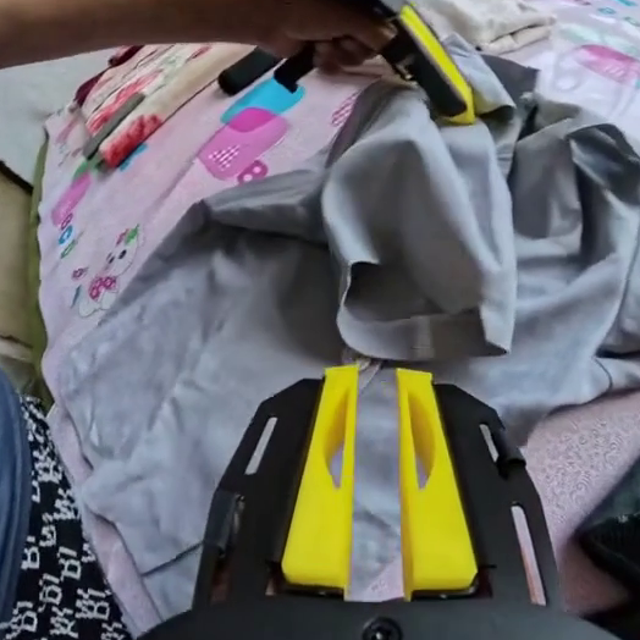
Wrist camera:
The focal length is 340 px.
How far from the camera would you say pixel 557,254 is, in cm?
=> 23.4
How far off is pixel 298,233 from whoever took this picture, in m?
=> 0.321
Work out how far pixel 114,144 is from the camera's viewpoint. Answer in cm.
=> 60.2
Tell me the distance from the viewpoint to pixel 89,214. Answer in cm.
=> 59.7
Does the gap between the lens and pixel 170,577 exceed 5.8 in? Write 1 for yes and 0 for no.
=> 1
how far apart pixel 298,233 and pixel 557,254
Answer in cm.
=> 23.0
